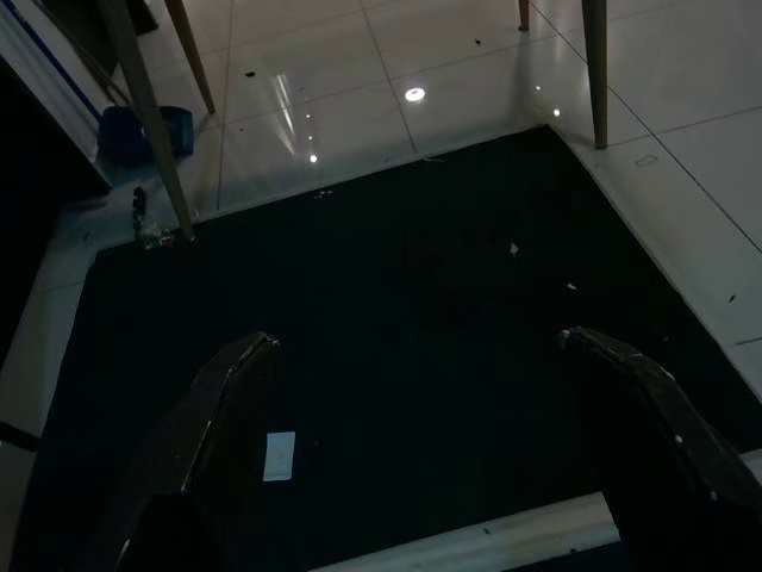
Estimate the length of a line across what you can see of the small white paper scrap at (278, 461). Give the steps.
Real size: about 8.0 cm
Opposite edges: (277, 480), (281, 433)
Apparent size = sqrt((281 - 277)^2 + (480 - 433)^2) = 47 px
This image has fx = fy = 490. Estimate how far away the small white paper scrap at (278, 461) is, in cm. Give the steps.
Distance = focal length * real size / apparent size = 490 * 8.0 / 47 = 83.4 cm
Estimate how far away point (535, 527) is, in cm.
72.5
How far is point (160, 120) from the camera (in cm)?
104.2
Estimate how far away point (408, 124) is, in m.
1.37
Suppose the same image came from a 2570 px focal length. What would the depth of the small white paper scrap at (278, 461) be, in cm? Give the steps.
Distance = focal length * real size / apparent size = 2570 * 8.0 / 47 = 437.4 cm
